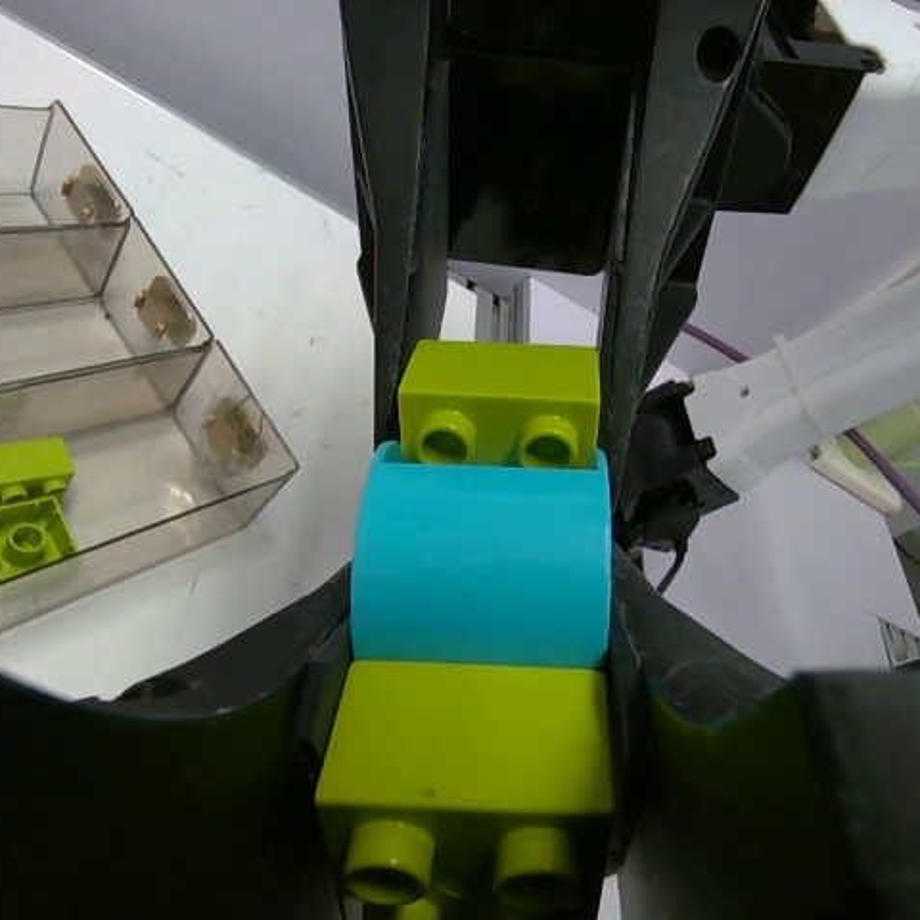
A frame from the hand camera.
**If the picture were flipped upside down, would the yellow-green lego seen at (482, 403) be above the cyan lego seen at (482, 566)?**
no

**Mirror the photo across its vertical centre line. From the yellow-green brick seen at (16, 470), which way is the yellow-green lego seen at (482, 403) now, right or left?**
left

**Sweeping the yellow-green lego seen at (482, 403) closer to the yellow-green brick seen at (16, 470): fingers go on which side of the yellow-green lego seen at (482, 403), right or left, in the camera view?**
right

**If a gradient fades the image to black at its bottom edge, which of the yellow-green lego seen at (482, 403) or the cyan lego seen at (482, 566) would be dimmed more?**
the cyan lego

